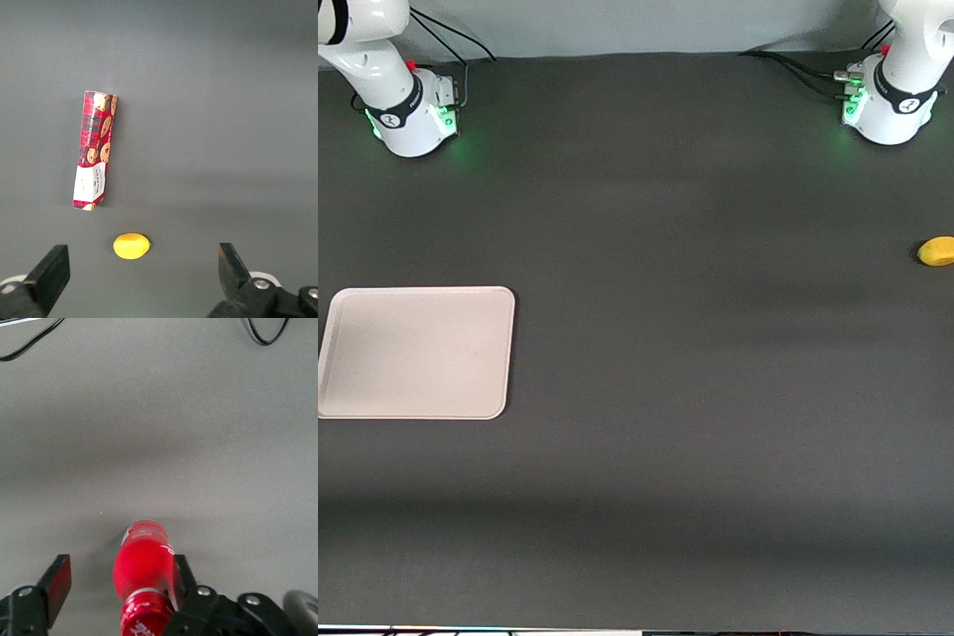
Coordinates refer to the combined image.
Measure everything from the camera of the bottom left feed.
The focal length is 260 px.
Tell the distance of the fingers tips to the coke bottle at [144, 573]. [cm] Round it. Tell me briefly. Looks like 2 cm.
